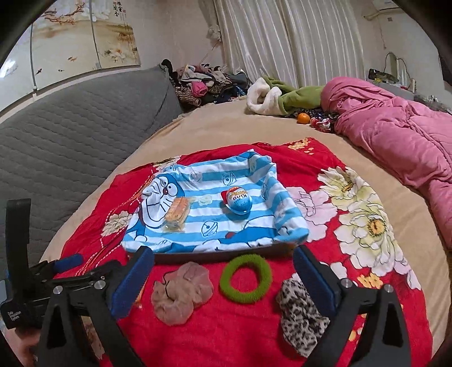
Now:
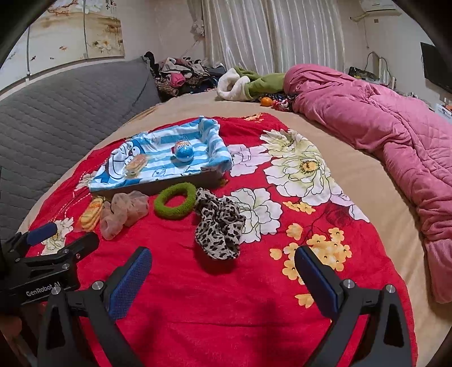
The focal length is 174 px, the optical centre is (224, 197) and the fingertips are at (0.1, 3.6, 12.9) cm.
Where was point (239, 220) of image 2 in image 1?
[327, 315]
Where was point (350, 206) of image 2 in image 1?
[408, 272]
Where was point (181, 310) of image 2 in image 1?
out of view
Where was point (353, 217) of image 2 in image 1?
[410, 286]
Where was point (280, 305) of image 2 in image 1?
out of view
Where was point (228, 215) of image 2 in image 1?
[316, 310]
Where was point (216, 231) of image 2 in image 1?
[307, 331]
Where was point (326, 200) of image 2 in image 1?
[390, 269]
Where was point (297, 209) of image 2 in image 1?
[369, 285]
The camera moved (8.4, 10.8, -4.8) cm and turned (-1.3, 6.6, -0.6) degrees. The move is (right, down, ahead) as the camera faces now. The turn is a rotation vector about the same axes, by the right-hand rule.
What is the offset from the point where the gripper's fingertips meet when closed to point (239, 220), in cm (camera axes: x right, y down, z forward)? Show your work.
Match in image 1: (327, 315)
Lens distortion: too large to triangulate
Estimated depth ≈ 20.4 cm
Right of the camera = (x - centre x) × depth / focal length = (239 - 224) × 20.4 / 174 = 1.8 cm
Down from the camera = (y - centre y) × depth / focal length = (220 - 197) × 20.4 / 174 = 2.7 cm
Offset = (right, down, depth) - fingertips = (1.8, 2.7, 20.4) - (0.1, 3.6, 12.9) = (1.7, -0.9, 7.5) cm
Between the fingers? no
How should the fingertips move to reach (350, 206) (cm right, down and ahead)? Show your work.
Match in image 1: (408, 272)
Lens distortion: too large to triangulate
Estimated depth ≈ 21.8 cm
Right of the camera ≈ 19.6 cm
Down from the camera ≈ 1.4 cm
Offset = (right, down, depth) - fingertips = (19.6, 1.4, 21.8) - (0.1, 3.6, 12.9) = (19.5, -2.2, 8.9) cm
Between the fingers? no
